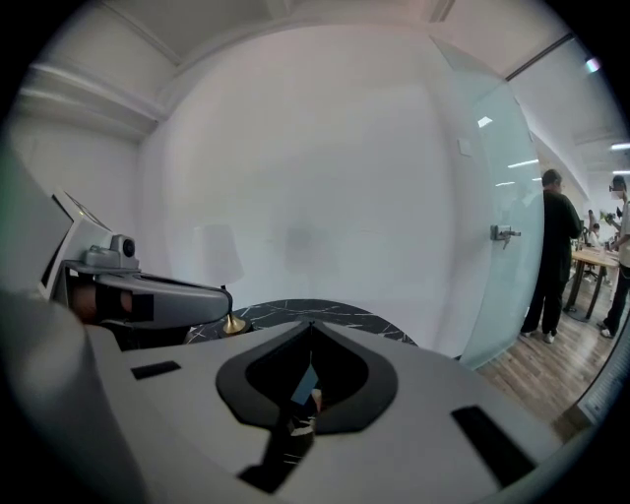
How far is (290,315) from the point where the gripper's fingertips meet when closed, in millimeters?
508

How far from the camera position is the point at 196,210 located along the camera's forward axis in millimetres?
677

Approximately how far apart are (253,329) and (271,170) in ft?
2.161

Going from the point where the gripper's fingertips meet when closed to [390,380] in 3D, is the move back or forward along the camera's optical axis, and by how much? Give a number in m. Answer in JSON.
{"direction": "back", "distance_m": 0.065}

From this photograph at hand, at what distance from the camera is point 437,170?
0.530 metres

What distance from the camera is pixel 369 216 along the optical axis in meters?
0.602

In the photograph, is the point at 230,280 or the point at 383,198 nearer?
the point at 230,280

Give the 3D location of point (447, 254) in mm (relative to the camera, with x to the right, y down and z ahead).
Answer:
(651, 23, 588)

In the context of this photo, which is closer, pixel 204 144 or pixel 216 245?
pixel 216 245

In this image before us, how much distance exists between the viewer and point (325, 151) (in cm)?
57.2

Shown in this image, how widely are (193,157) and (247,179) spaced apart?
43.1 cm

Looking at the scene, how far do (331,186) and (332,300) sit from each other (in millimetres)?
516

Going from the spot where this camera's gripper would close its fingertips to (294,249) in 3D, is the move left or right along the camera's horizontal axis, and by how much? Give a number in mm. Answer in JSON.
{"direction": "left", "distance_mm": 83}

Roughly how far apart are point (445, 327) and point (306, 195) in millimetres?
1057

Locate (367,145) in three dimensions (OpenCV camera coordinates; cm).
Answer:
(23.0, -45.7, 54.9)

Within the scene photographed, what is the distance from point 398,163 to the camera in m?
0.550

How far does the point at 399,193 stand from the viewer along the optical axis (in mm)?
572

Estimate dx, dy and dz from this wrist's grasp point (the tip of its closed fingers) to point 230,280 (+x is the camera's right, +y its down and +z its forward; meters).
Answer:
(-0.237, 0.035, 0.286)

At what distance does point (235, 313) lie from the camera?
0.580 metres

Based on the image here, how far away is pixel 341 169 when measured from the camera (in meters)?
0.581

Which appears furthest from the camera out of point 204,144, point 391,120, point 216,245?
point 204,144

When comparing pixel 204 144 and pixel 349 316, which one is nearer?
pixel 349 316

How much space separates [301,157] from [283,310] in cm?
66.6

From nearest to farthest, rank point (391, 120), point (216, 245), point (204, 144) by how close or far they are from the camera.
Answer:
1. point (216, 245)
2. point (391, 120)
3. point (204, 144)

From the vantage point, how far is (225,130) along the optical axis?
58.8 centimetres

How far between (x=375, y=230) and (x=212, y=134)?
0.997 metres

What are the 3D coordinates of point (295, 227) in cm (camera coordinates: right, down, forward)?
(-8.4, -9.6, 64.1)
